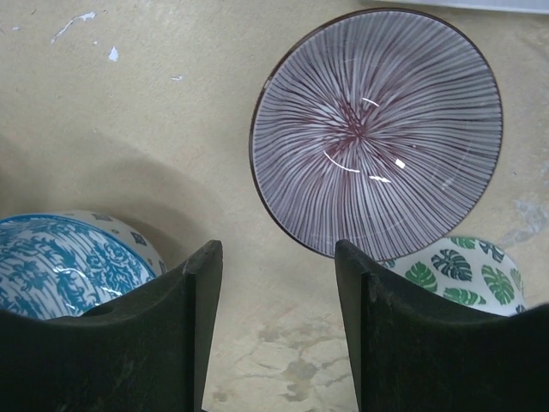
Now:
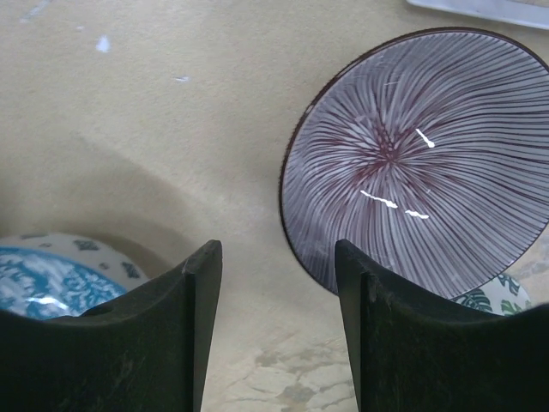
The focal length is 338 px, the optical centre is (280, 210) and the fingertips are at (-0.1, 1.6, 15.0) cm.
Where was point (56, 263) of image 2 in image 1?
[80, 242]
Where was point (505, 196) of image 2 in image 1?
[460, 157]
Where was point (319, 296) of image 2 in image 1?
[312, 269]
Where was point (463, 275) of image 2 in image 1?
[426, 229]
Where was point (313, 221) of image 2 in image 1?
[294, 191]
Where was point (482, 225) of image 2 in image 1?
[442, 185]
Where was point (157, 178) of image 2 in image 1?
[162, 165]
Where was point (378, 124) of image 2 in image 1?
[344, 103]
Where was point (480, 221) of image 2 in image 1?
[441, 181]
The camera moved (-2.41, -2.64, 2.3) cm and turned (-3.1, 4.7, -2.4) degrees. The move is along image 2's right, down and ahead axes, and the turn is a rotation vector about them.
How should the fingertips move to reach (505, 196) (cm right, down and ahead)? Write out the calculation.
In image 1: (460, 157)
Lens distortion: small
Corrected for the turn = (460, 157) rotated by (3.1, -4.7, 2.4) degrees = (430, 147)
Parallax in x = 430 - 505 = -75 px
Pixels from centre = 430 - 280 = 150 px
Depth = (focal length * move right - pixels from centre * move ahead) / parallax = (338 * (-2.41) - 150 * 2.3) / (-75) = (-814.58 - 345) / (-75) = -1159.58 / (-75) = 15.5 cm
Right of the camera ≈ 10.5 cm
Down from the camera ≈ -0.7 cm
Offset = (right, down, depth) - fingertips = (10.5, -0.7, 15.5) - (-0.1, 1.6, 15.0) = (10.6, -2.3, 0.5) cm
Would closing now pinch that exact spot? no
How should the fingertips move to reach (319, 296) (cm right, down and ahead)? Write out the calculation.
In image 1: (312, 269)
Lens distortion: small
Corrected for the turn = (312, 269) rotated by (3.1, -4.7, 2.4) degrees = (282, 251)
Parallax in y = 251 - 296 = -45 px
Pixels from centre = 251 - 210 = 41 px
Depth = (focal length * move down - pixels from centre * move ahead) / parallax = (338 * (-2.64) - 41 * 2.3) / (-45) = (-892.32 - 94.3) / (-45) = -986.62 / (-45) = 21.9 cm
Right of the camera = (x - centre x) * depth / focal length = (319 - 280) * 21.9 / 338 = 2.5 cm
Down from the camera = (y - centre y) * depth / focal length = (296 - 210) * 21.9 / 338 = 5.6 cm
Offset = (right, down, depth) - fingertips = (2.5, 5.6, 21.9) - (-0.1, 1.6, 15.0) = (2.6, 4.0, 6.9) cm
Would closing now pinch that exact spot? no
